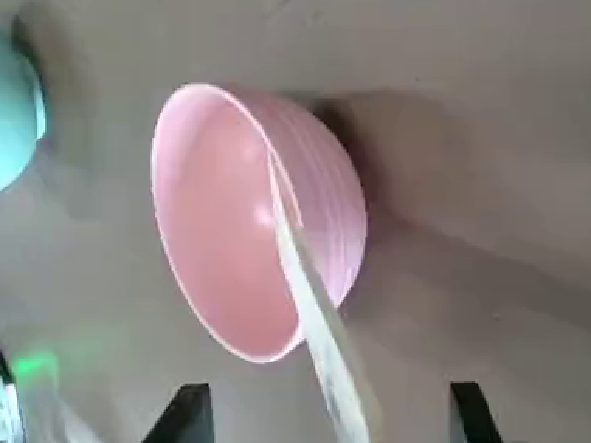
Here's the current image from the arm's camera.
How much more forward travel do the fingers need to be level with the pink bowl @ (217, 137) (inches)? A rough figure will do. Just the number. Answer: 5
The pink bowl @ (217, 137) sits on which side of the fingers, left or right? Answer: left
